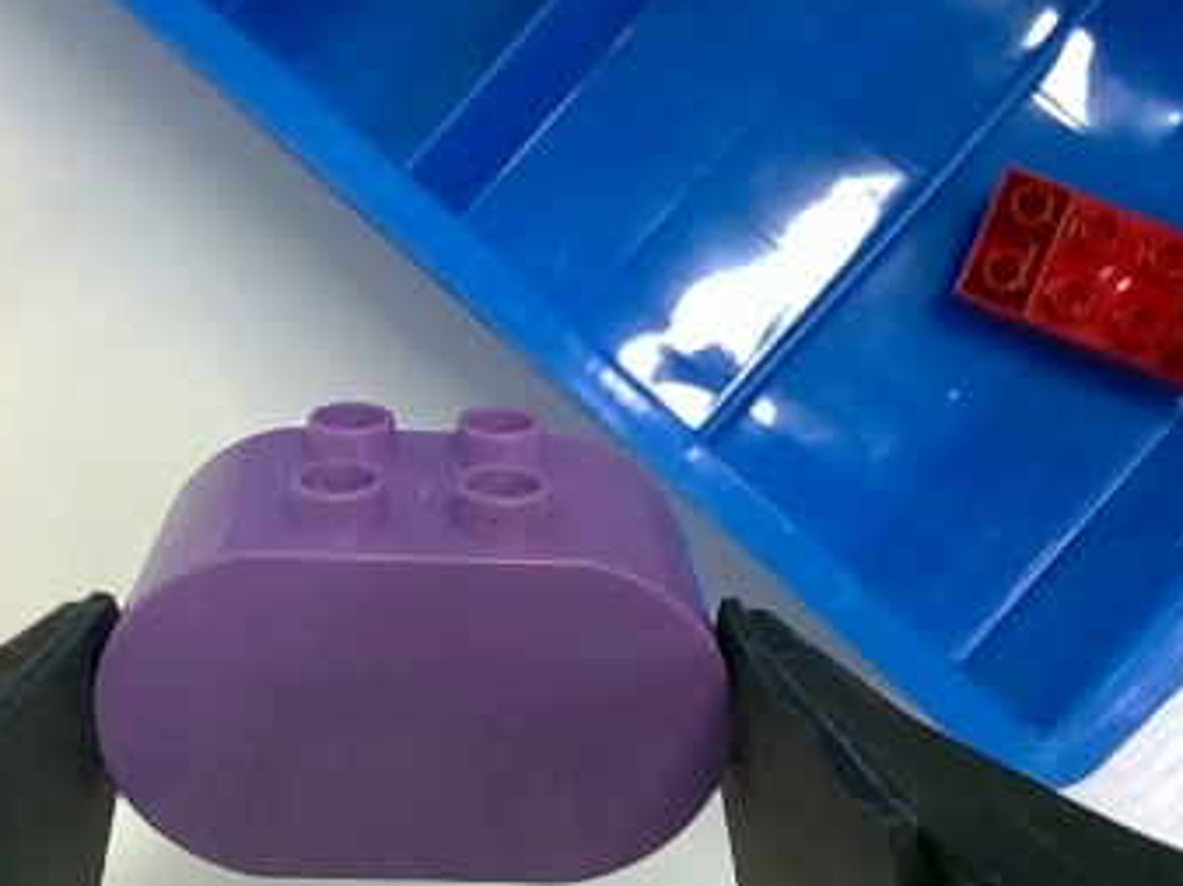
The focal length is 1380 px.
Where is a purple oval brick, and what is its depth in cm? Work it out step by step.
Pixel: (404, 653)
Endpoints: (114, 635), (716, 649)
Size in pixels = √((716 - 114)² + (649 - 635)²) = 602 px
Real size ≈ 5.7 cm
Depth = focal length × real size / size in pixels = 1380 × 5.7 / 602 = 13.1 cm
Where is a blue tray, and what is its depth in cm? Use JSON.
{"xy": [684, 131], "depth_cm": 33.6}
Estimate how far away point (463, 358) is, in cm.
34.1
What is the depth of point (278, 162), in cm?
34.9
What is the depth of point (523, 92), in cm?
30.9
